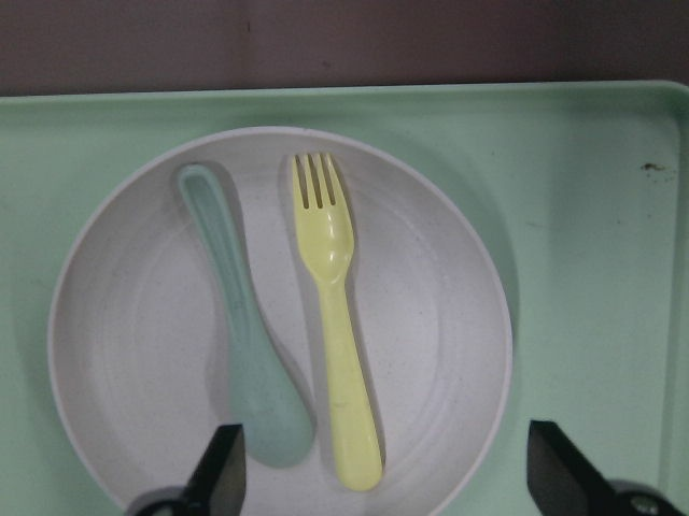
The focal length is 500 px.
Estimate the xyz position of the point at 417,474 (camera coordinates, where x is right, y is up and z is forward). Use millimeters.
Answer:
(35, -105, 243)

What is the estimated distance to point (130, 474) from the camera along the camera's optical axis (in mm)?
228

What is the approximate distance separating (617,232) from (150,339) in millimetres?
226

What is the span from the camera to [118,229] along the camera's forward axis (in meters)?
0.213

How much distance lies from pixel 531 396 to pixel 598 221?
9.0 cm

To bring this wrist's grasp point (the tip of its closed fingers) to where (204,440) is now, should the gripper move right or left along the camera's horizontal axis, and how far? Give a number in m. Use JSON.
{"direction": "left", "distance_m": 0.081}

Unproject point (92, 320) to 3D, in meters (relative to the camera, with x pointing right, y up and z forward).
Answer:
(-0.112, -0.027, 0.220)

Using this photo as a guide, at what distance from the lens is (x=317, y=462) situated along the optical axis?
24.6 cm

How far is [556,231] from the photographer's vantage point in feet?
0.775

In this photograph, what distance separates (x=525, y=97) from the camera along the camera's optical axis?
8.89 inches

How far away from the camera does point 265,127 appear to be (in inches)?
8.02

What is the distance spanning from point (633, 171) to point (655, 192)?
0.015 m

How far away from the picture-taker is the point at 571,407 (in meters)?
0.248

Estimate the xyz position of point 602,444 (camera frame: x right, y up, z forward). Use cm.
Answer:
(12.9, -9.3, 25.0)

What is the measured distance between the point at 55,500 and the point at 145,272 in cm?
12.7

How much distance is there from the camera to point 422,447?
0.245 meters

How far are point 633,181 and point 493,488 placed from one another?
6.51 inches

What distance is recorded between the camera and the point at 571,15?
223 millimetres

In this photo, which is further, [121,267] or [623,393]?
[623,393]

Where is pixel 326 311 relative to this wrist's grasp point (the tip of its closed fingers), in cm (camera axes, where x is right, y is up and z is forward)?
(-2.1, 3.4, 6.8)

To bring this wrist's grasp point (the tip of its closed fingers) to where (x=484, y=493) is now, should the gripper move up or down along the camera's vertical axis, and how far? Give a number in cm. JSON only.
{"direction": "down", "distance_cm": 6.1}

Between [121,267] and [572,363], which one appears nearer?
[121,267]

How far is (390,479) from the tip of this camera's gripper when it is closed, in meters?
0.102

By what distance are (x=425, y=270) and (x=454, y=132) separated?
64 millimetres

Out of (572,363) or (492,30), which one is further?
(572,363)
